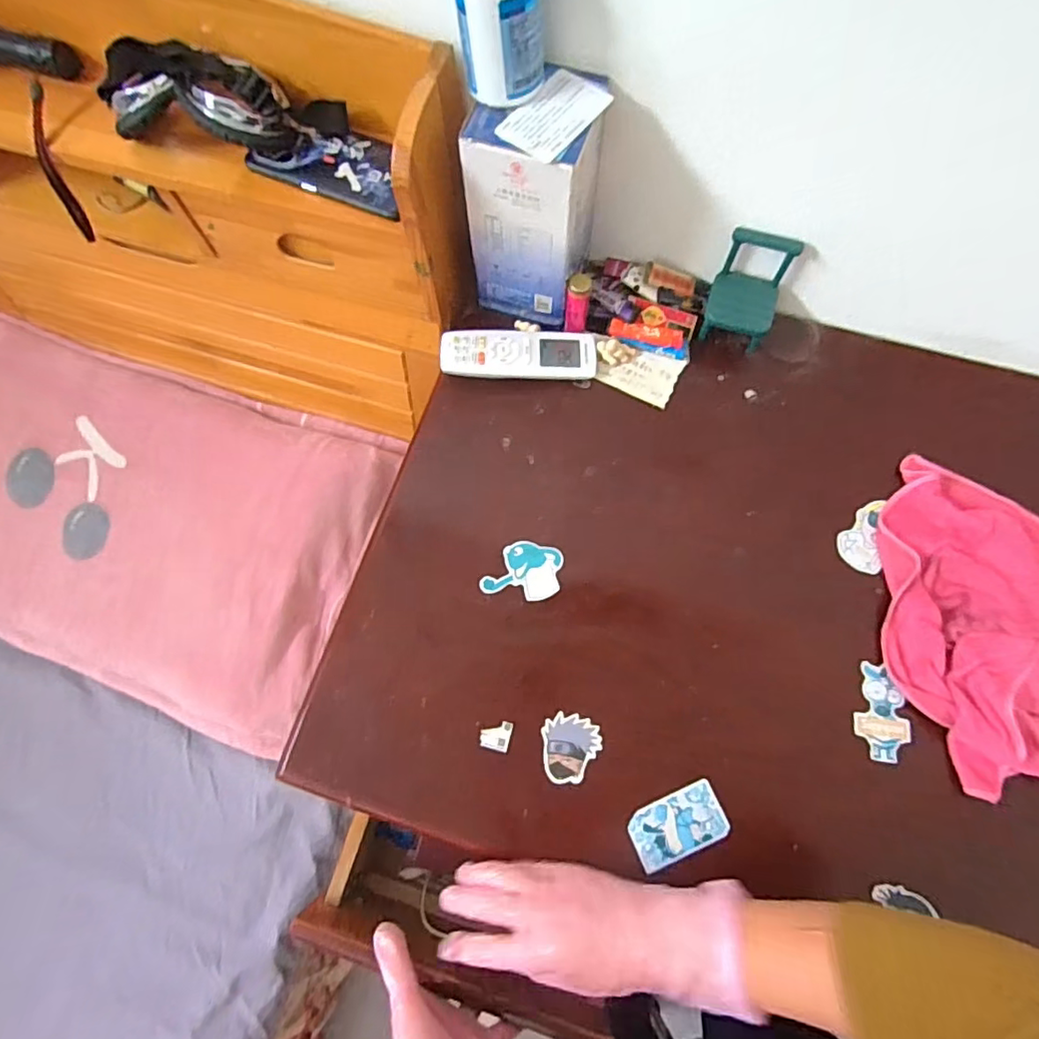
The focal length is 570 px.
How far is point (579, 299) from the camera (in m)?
0.58
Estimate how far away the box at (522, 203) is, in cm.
54.4
